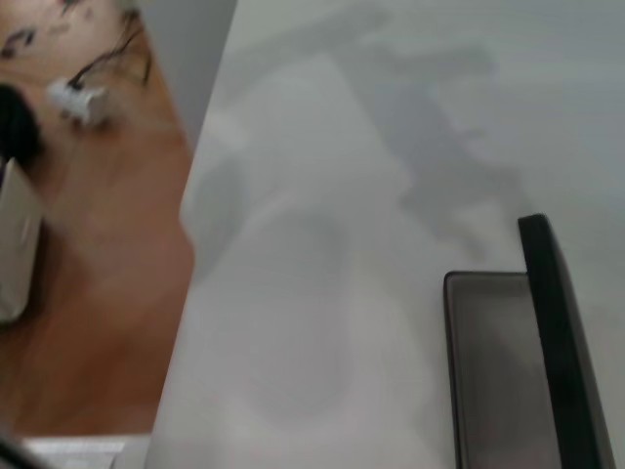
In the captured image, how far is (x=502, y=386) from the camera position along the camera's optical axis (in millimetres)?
380

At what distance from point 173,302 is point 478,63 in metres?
0.888

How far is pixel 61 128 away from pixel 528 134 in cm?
142.8

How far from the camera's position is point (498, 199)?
49.0 centimetres

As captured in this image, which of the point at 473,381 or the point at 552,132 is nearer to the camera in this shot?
the point at 473,381

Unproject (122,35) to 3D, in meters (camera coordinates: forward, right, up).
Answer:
(1.881, -0.618, 0.633)

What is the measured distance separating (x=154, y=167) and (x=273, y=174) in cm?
110.1

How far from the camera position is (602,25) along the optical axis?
64.7 centimetres

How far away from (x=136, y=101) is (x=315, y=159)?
4.306 feet

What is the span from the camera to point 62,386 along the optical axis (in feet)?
3.953

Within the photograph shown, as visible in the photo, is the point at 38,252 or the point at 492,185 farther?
the point at 38,252

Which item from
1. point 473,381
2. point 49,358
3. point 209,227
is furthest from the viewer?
point 49,358

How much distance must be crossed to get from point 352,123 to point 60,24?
1731mm

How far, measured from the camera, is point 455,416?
371 millimetres

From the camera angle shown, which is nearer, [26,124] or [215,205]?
[215,205]

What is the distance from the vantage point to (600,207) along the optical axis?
1.573ft

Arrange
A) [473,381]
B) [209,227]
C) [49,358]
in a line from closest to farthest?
[473,381]
[209,227]
[49,358]

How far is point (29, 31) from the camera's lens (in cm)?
192.8

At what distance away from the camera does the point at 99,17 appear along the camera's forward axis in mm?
1953

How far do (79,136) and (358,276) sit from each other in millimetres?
1374

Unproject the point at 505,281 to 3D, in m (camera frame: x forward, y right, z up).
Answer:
(0.429, 0.135, -0.033)

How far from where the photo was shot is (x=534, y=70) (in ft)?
1.966

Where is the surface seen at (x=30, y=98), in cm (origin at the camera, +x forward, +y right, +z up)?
(171.0, -82.4, 39.6)
